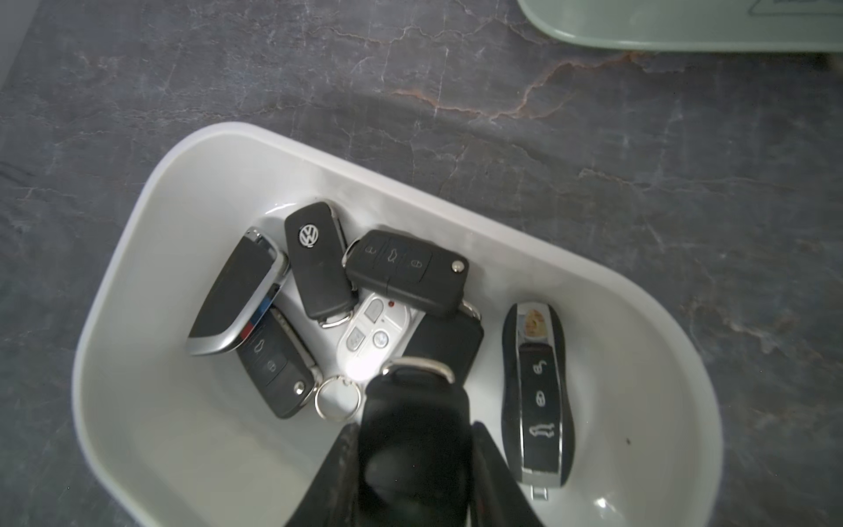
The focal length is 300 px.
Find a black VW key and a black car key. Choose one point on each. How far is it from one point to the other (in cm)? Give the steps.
Black VW key: pixel (399, 266), depth: about 15.6 cm
Black car key: pixel (311, 225), depth: about 17.5 cm
Gap across the image: about 5.7 cm
Depth gap = 17.5 - 15.6 = 1.9 cm
Distance = sqrt(gap across the image^2 + depth gap^2) = sqrt(5.7^2 + 1.9^2) = 6.0 cm
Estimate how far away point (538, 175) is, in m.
0.166
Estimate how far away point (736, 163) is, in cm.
14.5
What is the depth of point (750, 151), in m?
0.144
